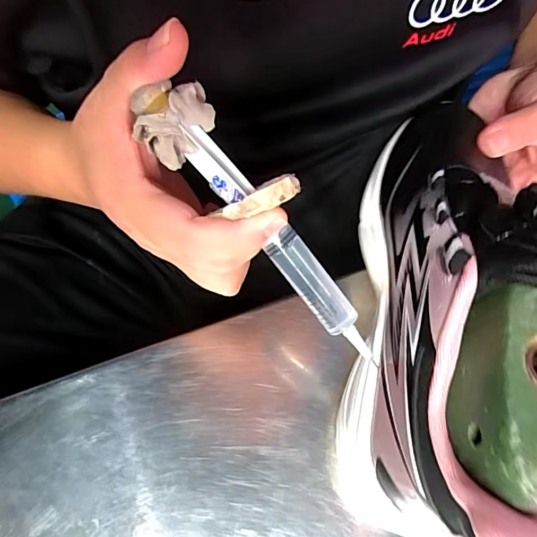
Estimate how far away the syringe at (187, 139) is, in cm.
18.5
